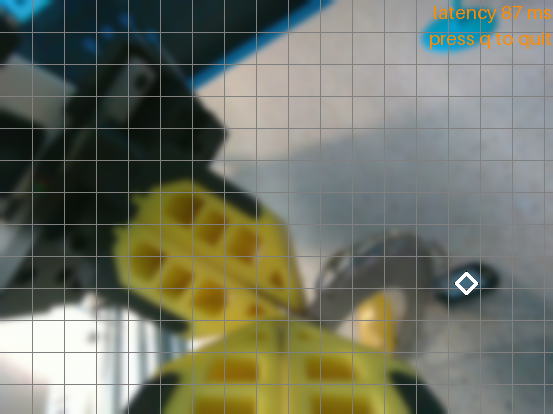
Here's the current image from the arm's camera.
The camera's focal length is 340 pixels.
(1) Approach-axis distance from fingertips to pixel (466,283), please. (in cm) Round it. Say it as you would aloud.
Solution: eleven centimetres
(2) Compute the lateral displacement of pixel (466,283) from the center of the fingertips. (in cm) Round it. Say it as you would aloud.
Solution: twelve centimetres right
